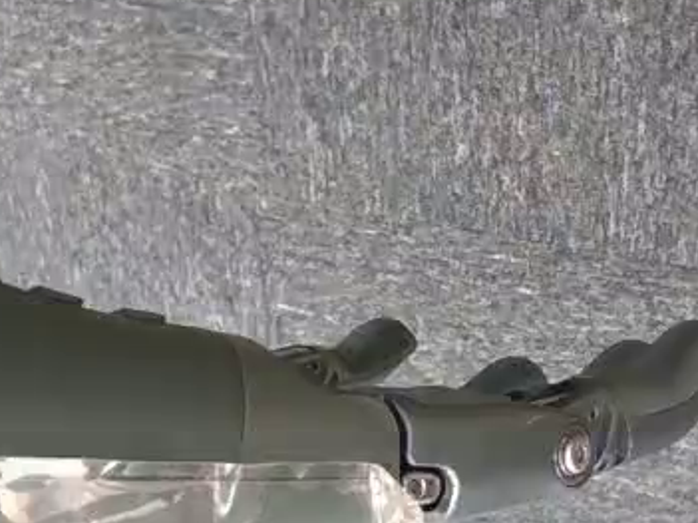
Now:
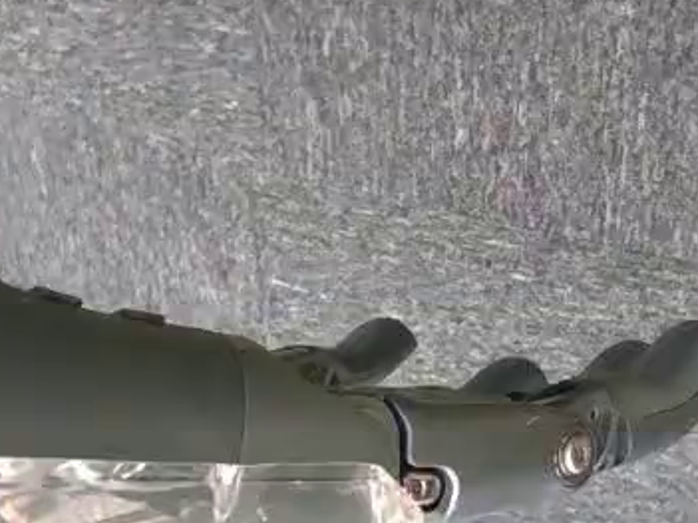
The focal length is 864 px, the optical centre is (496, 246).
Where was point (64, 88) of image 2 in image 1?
[67, 120]
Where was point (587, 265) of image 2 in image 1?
[592, 276]
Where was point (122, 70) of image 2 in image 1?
[124, 100]
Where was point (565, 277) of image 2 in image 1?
[571, 289]
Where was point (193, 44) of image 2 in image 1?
[194, 71]
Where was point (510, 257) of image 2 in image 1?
[515, 271]
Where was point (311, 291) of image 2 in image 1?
[317, 313]
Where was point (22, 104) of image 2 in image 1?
[27, 138]
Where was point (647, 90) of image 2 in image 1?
[646, 97]
